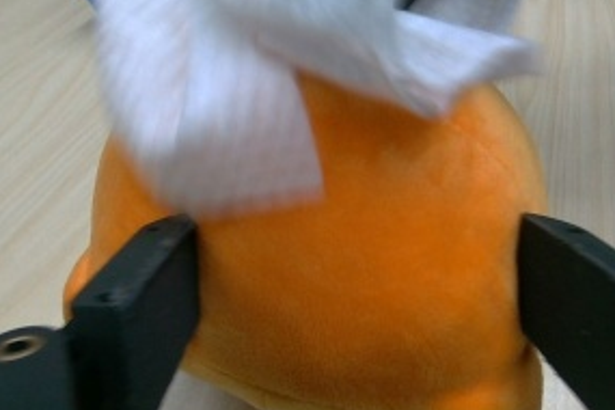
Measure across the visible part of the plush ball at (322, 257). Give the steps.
Real size ≈ 6.0 cm
Endpoints: (199, 250), (514, 268)
Size in the image = √((514 − 199)² + (268 − 250)²) = 316 px
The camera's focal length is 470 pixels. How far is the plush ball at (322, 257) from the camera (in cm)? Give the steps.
Depth = focal length × real size / size in the image = 470 × 6.0 / 316 = 8.9 cm
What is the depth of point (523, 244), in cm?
9.0
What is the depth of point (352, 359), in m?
0.083
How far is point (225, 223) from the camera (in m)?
0.087
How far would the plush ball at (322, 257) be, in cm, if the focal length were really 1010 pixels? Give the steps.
Depth = focal length × real size / size in the image = 1010 × 6.0 / 316 = 19.2 cm
